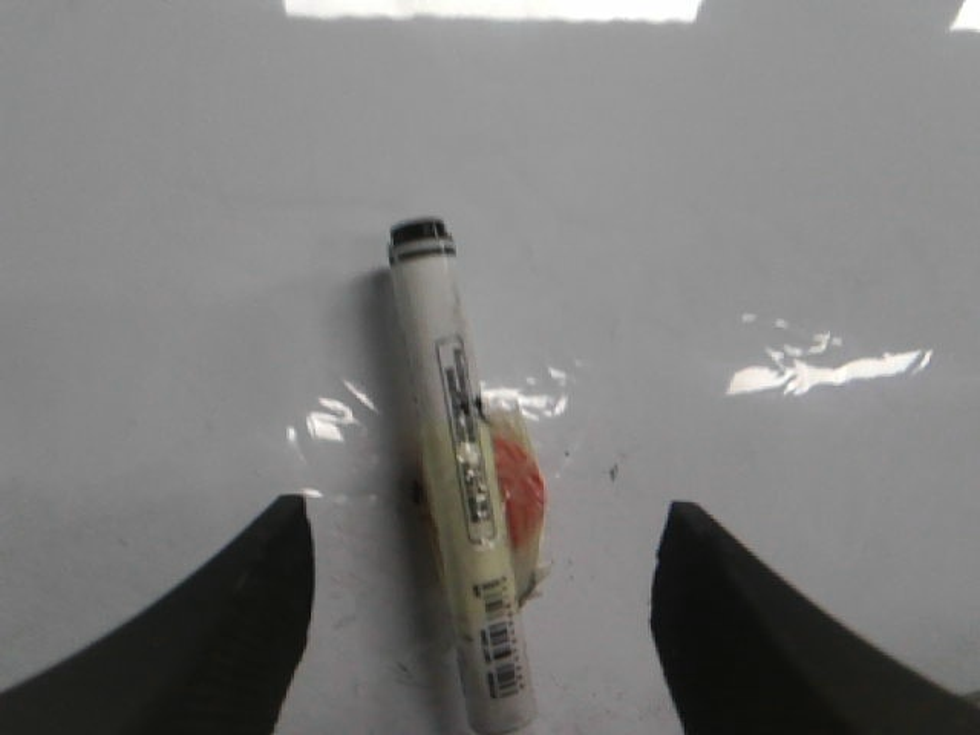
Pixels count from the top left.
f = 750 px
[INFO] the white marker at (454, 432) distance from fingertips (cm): 5.1
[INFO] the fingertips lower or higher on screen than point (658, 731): higher
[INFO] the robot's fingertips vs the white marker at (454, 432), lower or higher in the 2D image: lower
